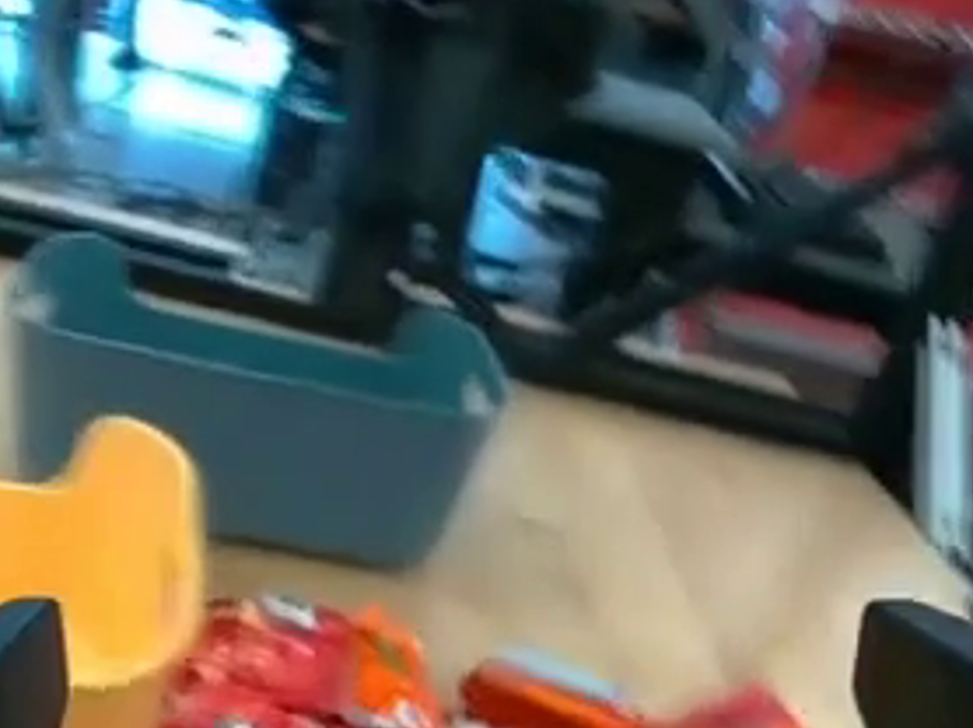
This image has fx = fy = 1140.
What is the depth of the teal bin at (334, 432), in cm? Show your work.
Real span: about 17.9 cm
Edges: (16, 357), (478, 454)
Span in pixels = sqrt((478 - 16)^2 + (454 - 357)^2) = 472 px
Distance from the camera = focal length * real span / span in pixels = 1140 * 17.9 / 472 = 43.2 cm
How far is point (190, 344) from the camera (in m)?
0.555
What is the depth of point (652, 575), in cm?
53.4
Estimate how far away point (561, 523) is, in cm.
56.2
